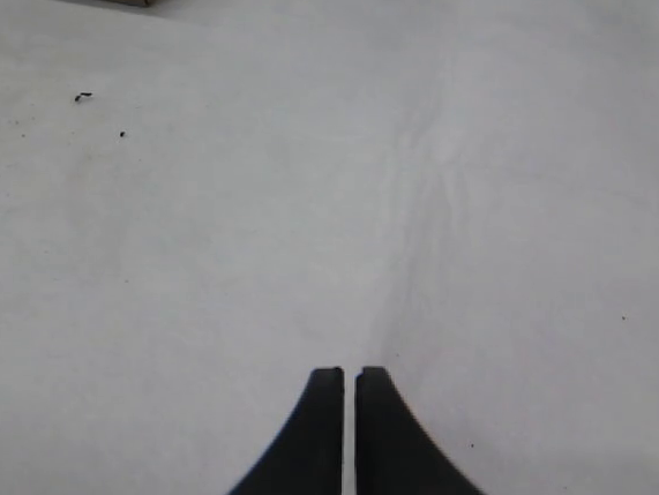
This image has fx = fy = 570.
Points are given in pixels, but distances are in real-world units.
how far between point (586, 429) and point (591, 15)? 0.321 metres
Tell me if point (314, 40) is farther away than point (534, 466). yes
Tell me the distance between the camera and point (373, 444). 0.081 metres
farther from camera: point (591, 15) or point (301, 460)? point (591, 15)
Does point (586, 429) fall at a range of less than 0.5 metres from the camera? yes
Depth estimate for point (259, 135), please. 0.311 metres
